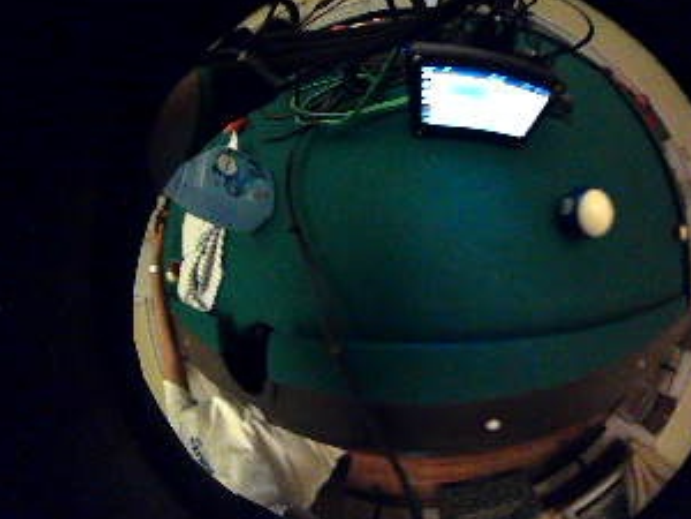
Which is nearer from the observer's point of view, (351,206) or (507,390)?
(507,390)

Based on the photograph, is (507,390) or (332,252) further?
(332,252)

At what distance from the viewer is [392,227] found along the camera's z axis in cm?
18.3

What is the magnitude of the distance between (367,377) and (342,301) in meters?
0.082

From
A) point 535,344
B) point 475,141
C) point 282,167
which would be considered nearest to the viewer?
point 535,344

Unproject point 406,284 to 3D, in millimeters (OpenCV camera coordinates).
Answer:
(58, 24, 173)

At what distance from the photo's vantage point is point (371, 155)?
0.199 metres

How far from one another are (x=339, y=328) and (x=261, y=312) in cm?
12.5

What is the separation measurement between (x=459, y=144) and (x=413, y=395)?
0.262 meters

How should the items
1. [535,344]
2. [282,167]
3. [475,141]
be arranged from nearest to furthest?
[535,344]
[475,141]
[282,167]

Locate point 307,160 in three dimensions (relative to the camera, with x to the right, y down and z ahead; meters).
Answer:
(-0.060, -0.131, 0.237)

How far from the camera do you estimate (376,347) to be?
146 millimetres

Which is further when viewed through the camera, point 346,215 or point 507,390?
point 346,215

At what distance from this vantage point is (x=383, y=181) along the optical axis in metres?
0.191

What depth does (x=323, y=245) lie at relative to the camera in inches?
8.39

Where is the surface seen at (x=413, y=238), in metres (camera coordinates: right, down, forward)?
(0.065, -0.020, 0.174)

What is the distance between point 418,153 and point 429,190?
49 millimetres

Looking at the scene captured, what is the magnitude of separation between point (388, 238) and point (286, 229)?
12.9 cm

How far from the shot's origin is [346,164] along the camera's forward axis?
211mm

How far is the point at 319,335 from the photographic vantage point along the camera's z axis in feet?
0.680

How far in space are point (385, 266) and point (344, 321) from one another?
0.074m

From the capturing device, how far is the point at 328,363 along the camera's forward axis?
0.510ft

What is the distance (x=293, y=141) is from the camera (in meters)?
0.251
